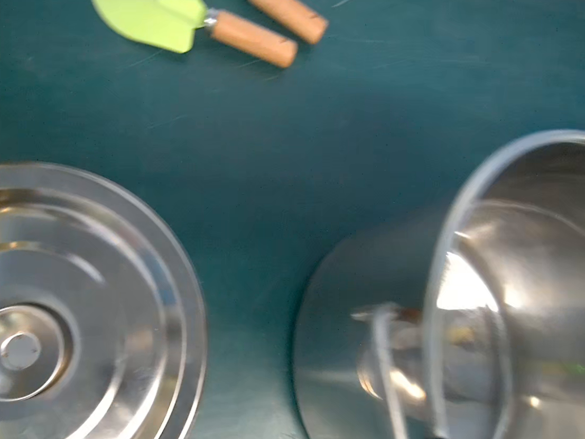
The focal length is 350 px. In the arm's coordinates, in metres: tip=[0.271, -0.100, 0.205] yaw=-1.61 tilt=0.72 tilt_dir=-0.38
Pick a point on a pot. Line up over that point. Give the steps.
Pot: pixel (556, 342)
Spot straight below the gripper: (181, 351)
Gap right in the picture ≈ 0.327 m
Gap up in the picture ≈ 0.001 m
Picture right, in the arm's axes = (cos(yaw), sin(yaw)) = (cos(-1.61), sin(-1.61)) = (-0.039, -0.999)
Picture up, in the arm's axes = (-sin(yaw), cos(yaw)) = (0.999, -0.039)
Move = gap right × picture right + gap up × picture up = 0.327 × (-0.039, -0.999) + 0.001 × (0.999, -0.039) = (-0.012, -0.327) m
Target = tip + move = (0.271, -0.100) + (-0.012, -0.327) = (0.259, -0.427) m
Length of the move = √((-0.012)² + (-0.327)²) = 0.327 m
Lined up before moving (within 0.02 m)? 0.327 ≥ 0.02, so no
